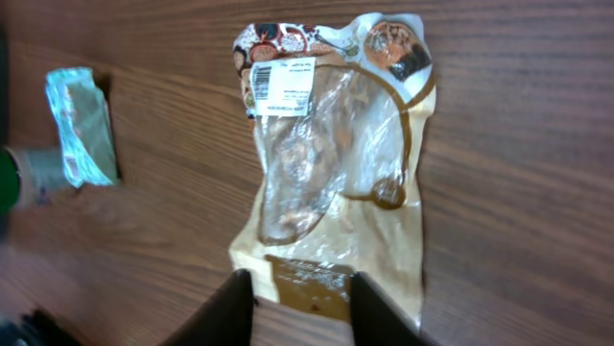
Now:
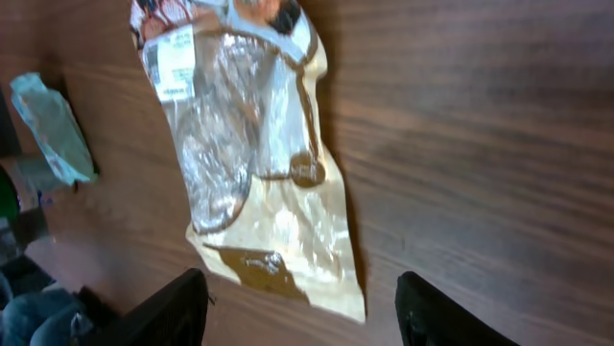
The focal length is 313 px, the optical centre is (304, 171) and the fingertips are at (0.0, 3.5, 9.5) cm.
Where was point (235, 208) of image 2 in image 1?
[311, 222]
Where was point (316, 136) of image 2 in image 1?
[408, 166]
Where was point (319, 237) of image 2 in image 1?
[393, 256]
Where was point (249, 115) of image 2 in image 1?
[342, 141]
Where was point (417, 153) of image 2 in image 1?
[492, 189]
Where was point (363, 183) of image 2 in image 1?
[436, 210]
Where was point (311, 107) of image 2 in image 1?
[411, 141]
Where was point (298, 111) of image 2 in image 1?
[396, 143]
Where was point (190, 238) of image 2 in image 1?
[237, 251]
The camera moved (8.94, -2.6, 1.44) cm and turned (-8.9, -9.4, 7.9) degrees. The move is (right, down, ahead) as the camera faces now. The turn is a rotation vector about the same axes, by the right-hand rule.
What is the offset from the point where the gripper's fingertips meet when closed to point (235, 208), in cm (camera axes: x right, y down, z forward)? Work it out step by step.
Match in image 1: (311, 222)
Lens distortion: small
Corrected for the turn = (311, 222) rotated by (8.9, 9.4, -7.9) degrees = (366, 168)
Parallax in x = 366 - 235 = 131 px
Pixels from centre = 366 - 304 = 62 px
Depth = (focal length × move right - pixels from centre × move ahead) / parallax = (313 × 8.94 - 62 × 1.44) / 131 = (2798.22 - 89.28) / 131 = 2708.94 / 131 = 20.7 cm
Right of the camera = (x - centre x) × depth / focal length = (235 - 304) × 20.7 / 313 = -4.6 cm
Down from the camera = (y - centre y) × depth / focal length = (208 - 171) × 20.7 / 313 = 2.4 cm
From the fingertips = (right, down, depth) - fingertips = (-4.6, 2.4, 20.7) - (0.0, 3.5, 9.5) = (-4.6, -1.1, 11.2) cm
Between the fingers? no
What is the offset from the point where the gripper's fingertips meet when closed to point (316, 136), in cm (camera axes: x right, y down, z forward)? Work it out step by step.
Match in image 1: (408, 166)
Lens distortion: small
Corrected for the turn = (408, 166) rotated by (8.9, 9.4, -7.9) degrees = (466, 95)
Parallax in x = 466 - 316 = 150 px
Pixels from centre = 466 - 304 = 162 px
Depth = (focal length × move right - pixels from centre × move ahead) / parallax = (313 × 8.94 - 162 × 1.44) / 150 = (2798.22 - 233.28) / 150 = 2564.94 / 150 = 17.1 cm
Right of the camera = (x - centre x) × depth / focal length = (316 - 304) × 17.1 / 313 = 0.7 cm
Down from the camera = (y - centre y) × depth / focal length = (136 - 171) × 17.1 / 313 = -1.9 cm
From the fingertips = (right, down, depth) - fingertips = (0.7, -1.9, 17.1) - (0.0, 3.5, 9.5) = (0.7, -5.4, 7.6) cm
Between the fingers? no
